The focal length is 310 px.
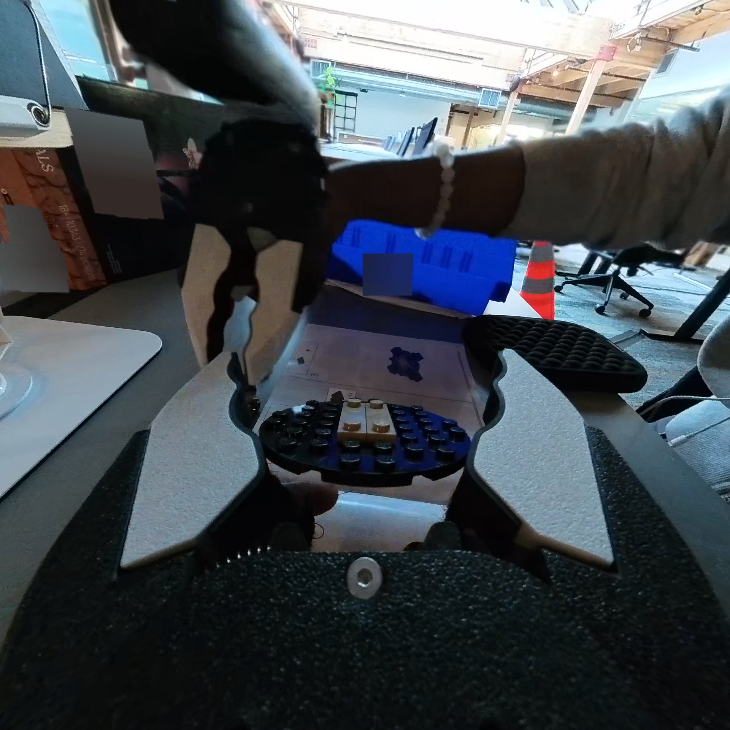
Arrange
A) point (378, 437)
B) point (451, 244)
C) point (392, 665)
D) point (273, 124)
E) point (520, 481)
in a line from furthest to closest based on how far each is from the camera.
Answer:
point (451, 244), point (273, 124), point (378, 437), point (520, 481), point (392, 665)

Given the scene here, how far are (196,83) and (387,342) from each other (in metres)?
0.245

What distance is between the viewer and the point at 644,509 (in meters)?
0.063

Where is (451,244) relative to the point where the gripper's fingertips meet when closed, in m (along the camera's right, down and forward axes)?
(0.101, -0.131, 0.213)

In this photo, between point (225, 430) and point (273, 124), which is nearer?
point (225, 430)

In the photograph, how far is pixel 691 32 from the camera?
4.376 meters

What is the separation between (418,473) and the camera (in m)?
0.083

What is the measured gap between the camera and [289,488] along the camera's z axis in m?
0.169

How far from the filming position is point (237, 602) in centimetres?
4.7

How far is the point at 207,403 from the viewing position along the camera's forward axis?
93mm

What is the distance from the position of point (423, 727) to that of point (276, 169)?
218mm

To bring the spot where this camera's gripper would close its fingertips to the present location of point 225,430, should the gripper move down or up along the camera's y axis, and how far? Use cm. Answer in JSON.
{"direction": "down", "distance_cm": 2.7}

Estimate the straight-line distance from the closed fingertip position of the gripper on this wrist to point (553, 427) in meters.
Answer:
0.084

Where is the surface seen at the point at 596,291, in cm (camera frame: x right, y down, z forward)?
(212.9, -67.4, 281.9)

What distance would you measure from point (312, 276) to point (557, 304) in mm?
2770

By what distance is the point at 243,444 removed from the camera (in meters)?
0.079

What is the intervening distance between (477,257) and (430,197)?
0.118 metres

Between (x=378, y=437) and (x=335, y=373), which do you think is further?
(x=335, y=373)

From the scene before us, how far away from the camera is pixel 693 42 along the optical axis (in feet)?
14.656

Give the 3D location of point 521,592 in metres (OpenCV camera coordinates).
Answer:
(0.024, 0.035, 0.048)

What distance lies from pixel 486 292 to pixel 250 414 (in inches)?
11.88

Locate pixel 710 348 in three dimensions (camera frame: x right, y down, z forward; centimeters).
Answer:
(33.6, -1.6, 29.8)

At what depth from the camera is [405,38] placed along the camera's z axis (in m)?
4.992

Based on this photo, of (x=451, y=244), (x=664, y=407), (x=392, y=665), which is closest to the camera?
(x=392, y=665)

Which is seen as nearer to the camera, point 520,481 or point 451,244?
point 520,481

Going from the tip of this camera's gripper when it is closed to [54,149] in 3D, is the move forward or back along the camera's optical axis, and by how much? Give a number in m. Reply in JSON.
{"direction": "forward", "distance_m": 0.141}

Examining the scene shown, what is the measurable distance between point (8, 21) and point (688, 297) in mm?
4310
